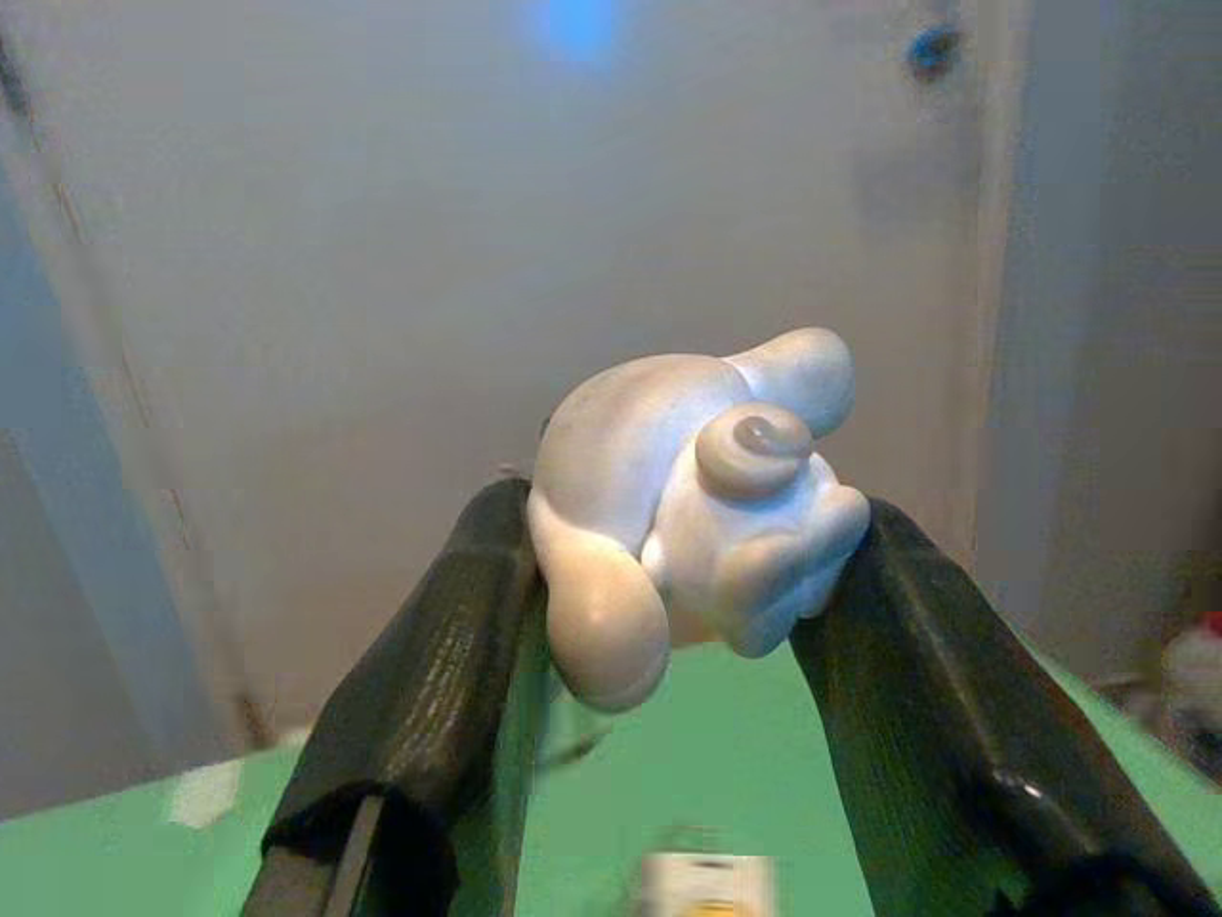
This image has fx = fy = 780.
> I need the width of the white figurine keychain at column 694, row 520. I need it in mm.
~34 millimeters
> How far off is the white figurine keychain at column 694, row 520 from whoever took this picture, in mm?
~80 millimeters
